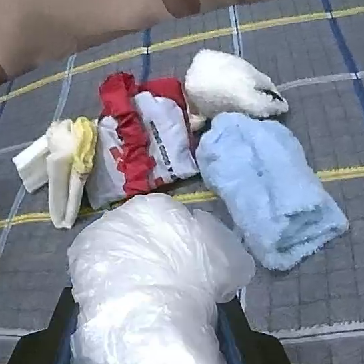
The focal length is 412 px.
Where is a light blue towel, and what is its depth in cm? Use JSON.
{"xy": [272, 188], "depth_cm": 22.2}
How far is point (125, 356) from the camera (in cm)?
8.6
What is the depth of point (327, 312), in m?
0.196
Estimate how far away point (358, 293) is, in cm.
19.5
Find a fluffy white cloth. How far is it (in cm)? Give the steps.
Location: (230, 84)
Endpoints: (183, 91), (271, 79)
Apparent size = √((271 - 183)² + (91 - 79)²) = 89 px
Physical size ≈ 6.9 cm
Depth = focal length · physical size / apparent size = 412 · 6.9 / 89 = 31.9 cm
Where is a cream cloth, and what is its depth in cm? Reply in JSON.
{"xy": [63, 161], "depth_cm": 29.2}
